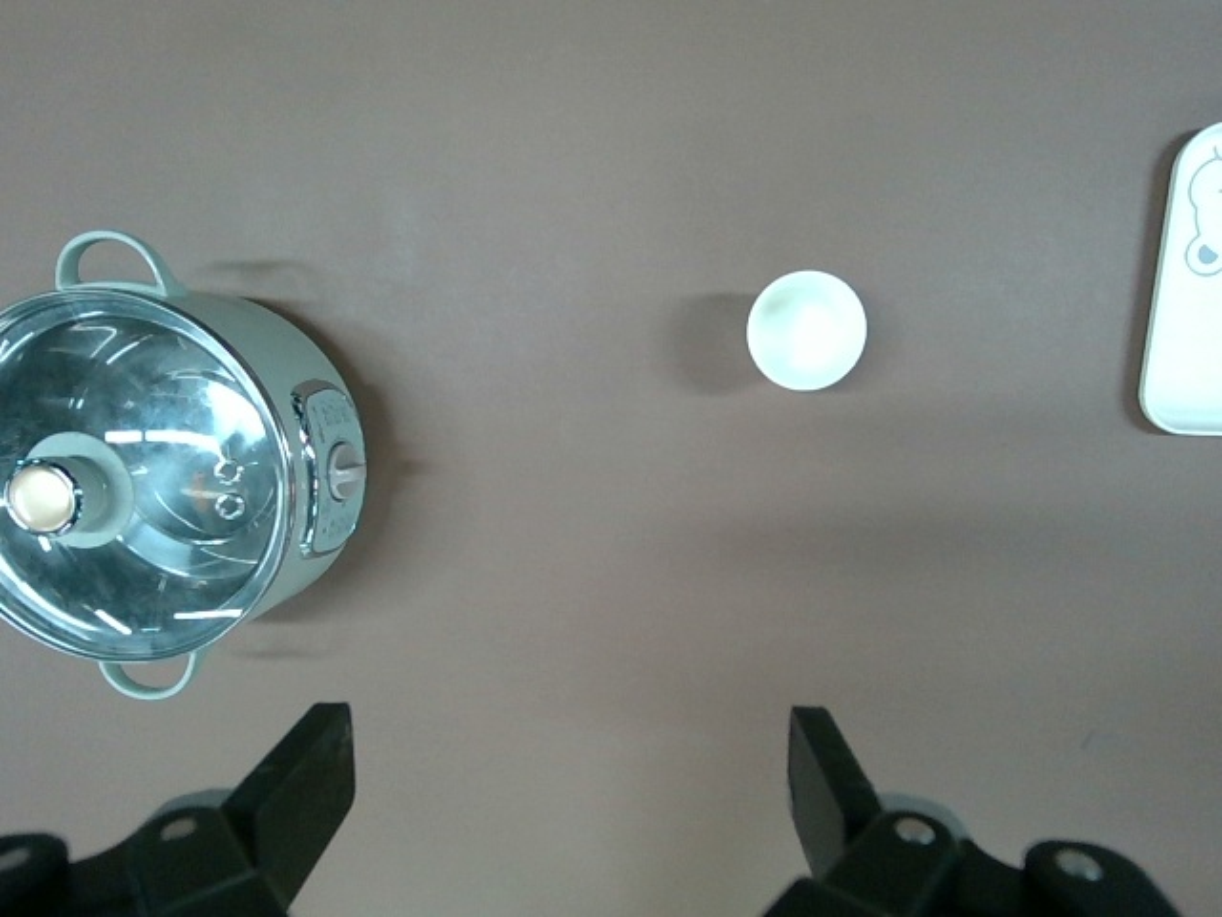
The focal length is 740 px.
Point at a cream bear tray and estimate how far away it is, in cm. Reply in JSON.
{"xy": [1188, 287], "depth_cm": 54.0}
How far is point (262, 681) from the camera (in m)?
0.629
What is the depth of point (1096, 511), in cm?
57.3
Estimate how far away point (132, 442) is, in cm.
50.5
